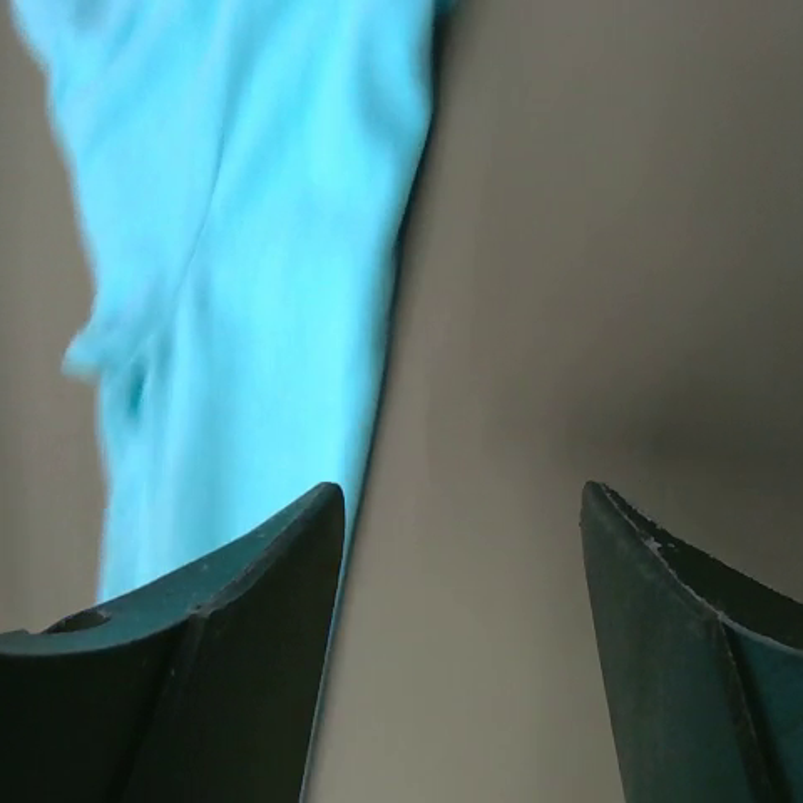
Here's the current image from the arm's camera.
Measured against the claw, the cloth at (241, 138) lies left.
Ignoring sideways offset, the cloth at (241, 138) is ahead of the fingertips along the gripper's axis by 0.124 m.
